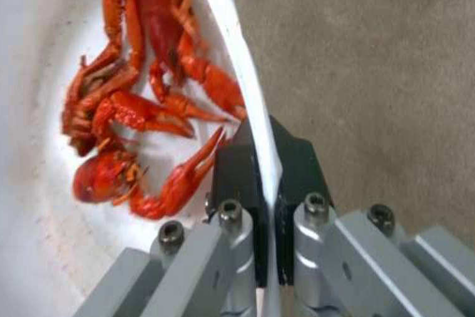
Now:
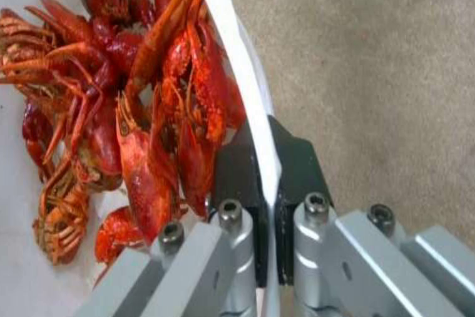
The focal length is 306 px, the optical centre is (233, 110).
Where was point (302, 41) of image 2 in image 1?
[309, 54]
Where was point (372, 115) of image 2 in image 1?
[386, 126]
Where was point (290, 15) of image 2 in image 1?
[295, 29]
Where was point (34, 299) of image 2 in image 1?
out of view
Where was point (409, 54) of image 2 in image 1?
[421, 61]
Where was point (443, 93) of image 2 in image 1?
[459, 98]
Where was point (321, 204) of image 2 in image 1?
on the gripper
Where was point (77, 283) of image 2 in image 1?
out of view
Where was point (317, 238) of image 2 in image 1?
on the gripper
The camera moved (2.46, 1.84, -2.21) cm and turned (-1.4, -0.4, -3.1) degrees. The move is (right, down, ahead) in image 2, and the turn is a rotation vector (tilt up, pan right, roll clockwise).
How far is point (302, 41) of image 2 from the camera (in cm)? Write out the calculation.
Same point in image 1: (309, 54)
Lens distortion: small, but non-square pixels can throw off triangulation
Estimated depth ≈ 75.1 cm
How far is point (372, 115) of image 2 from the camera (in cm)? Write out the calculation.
Same point in image 1: (386, 126)
Lens distortion: small
Corrected for the turn = (386, 126) rotated by (1.4, 0.4, 3.1) degrees = (388, 127)
Shift in x = 388 − 372 = 16 px
Pixels from centre = 388 − 233 = 155 px
Depth = (focal length × move right − pixels from centre × move ahead) / shift = (306 × 2.46 − 155 × (-2.21)) / 16 = (752.76 − (-342.55)) / 16 = 1095.31 / 16 = 68.5 cm
